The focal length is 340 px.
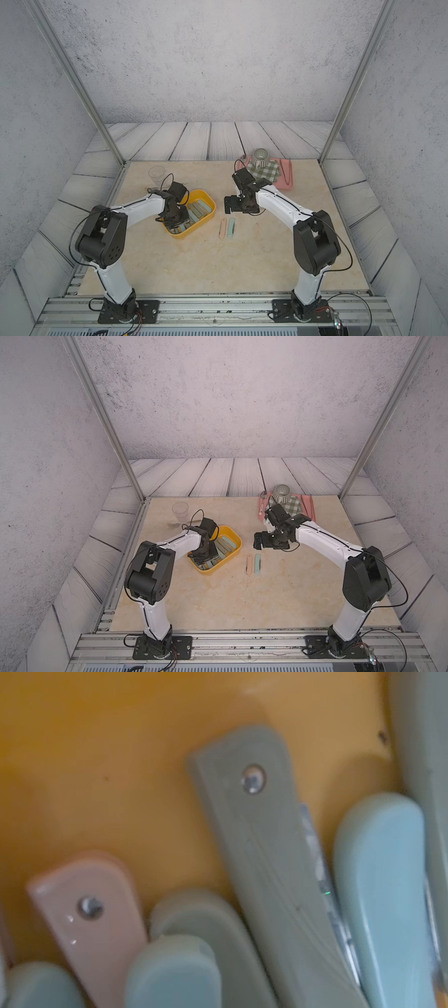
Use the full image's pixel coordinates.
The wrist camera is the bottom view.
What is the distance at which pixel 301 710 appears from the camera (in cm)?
8.1

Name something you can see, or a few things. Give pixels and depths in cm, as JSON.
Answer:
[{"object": "folded fruit knives", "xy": [283, 888], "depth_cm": 8.0}]

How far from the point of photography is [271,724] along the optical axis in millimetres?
79

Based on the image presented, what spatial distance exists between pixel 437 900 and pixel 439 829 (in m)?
0.021

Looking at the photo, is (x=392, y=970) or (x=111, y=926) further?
(x=392, y=970)

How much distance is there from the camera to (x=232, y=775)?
0.240ft

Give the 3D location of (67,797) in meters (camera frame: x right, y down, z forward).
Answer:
(-0.034, -0.008, 0.071)

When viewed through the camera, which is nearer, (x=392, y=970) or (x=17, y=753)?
(x=17, y=753)

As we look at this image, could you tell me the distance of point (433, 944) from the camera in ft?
0.341

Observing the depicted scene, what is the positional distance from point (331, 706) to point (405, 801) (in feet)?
0.090

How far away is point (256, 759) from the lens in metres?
0.074

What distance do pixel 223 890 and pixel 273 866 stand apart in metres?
0.014

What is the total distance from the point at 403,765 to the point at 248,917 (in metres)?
0.052

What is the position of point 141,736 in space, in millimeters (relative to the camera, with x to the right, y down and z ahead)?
(-18, -20, 73)

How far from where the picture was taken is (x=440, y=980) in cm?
10.8

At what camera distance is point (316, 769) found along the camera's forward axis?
0.278 feet

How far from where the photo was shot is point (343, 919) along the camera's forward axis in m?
0.088
